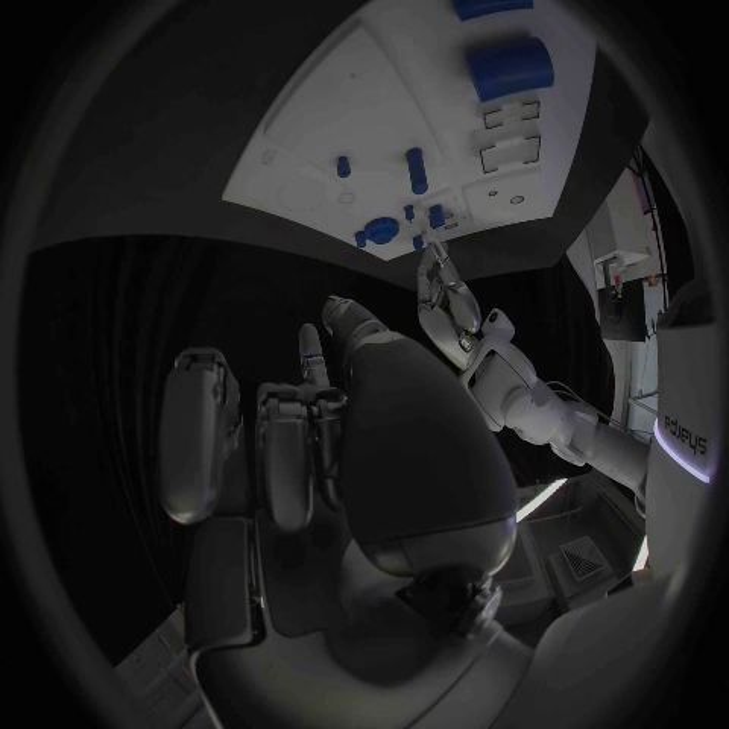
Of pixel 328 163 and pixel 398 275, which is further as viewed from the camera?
pixel 398 275

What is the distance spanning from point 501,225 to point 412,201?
0.201 metres

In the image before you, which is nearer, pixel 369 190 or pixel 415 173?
pixel 415 173

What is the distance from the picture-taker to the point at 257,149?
144 mm

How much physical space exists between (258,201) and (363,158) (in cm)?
14.3

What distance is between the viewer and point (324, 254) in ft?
1.370

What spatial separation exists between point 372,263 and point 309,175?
333mm

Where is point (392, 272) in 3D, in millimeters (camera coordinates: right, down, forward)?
(103, -223, 596)

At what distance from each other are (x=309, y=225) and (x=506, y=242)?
0.456 metres

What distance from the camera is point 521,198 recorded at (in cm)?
21.4

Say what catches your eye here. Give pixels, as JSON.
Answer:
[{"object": "board", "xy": [442, 108]}]

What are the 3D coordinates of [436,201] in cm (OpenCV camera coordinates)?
(11.8, -19.7, 25.9)

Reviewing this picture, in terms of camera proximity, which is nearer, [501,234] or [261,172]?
[261,172]

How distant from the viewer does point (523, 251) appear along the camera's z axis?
42.3 centimetres

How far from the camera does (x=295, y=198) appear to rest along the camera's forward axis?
0.758 feet

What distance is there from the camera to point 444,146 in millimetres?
161

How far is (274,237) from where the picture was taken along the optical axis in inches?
12.45

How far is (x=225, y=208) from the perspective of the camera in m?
0.214
